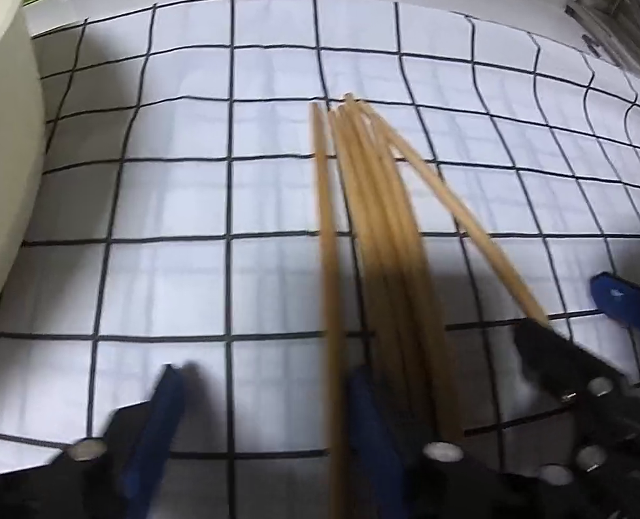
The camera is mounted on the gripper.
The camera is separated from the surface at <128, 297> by 0.129 m.
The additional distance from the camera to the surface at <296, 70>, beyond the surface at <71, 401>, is 0.085 m.
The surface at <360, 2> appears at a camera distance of 0.195 m.
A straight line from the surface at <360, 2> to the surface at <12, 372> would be 0.248 m long.
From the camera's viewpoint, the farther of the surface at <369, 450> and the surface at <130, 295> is the surface at <130, 295>.
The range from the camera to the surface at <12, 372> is 0.108 m.
